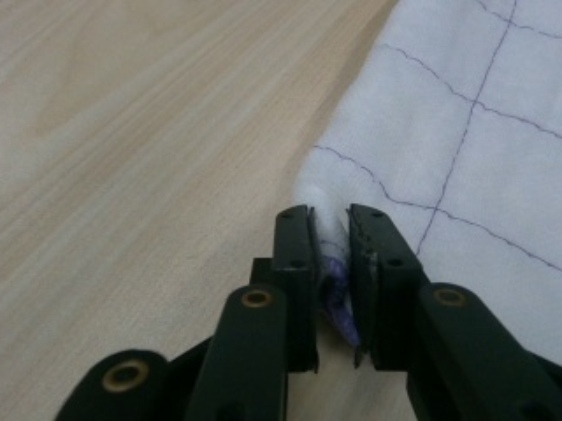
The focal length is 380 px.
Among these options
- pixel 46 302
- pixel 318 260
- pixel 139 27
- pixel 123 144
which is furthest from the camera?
pixel 139 27

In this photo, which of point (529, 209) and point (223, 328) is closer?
point (223, 328)

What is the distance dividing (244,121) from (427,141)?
0.203ft

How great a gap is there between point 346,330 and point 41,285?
0.086 meters

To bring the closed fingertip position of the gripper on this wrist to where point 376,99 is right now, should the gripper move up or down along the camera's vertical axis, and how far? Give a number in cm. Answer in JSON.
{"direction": "up", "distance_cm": 4.3}

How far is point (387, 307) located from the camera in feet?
0.241

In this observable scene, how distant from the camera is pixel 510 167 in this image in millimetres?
121

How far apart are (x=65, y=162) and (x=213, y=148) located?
0.154ft

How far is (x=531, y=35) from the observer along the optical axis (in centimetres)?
15.6

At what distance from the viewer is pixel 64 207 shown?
0.391 feet

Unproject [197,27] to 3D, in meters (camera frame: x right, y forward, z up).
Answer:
(-0.032, 0.150, 0.072)

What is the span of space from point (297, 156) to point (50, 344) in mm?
89

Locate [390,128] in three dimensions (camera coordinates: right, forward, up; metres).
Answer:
(0.035, 0.120, 0.026)

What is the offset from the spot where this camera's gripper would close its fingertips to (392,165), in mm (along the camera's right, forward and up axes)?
(19, 2, 21)

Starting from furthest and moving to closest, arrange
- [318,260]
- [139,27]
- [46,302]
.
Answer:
[139,27] → [46,302] → [318,260]

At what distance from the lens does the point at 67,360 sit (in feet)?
0.335

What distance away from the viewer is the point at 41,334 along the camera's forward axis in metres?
0.105

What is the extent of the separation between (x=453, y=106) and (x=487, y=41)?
1.75 inches

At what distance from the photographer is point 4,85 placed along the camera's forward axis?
0.137 m

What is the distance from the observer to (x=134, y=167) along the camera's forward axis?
0.410ft

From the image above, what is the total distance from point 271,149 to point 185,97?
1.47 inches

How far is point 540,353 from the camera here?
0.300 ft

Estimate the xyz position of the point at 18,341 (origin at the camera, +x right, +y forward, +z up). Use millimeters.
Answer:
(-70, 104, -35)

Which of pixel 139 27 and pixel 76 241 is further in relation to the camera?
pixel 139 27

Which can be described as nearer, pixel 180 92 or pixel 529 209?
pixel 529 209

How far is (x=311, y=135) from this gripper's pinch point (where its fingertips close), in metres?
0.038

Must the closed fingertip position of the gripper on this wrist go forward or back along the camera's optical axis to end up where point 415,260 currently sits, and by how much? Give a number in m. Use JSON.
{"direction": "back", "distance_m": 0.039}
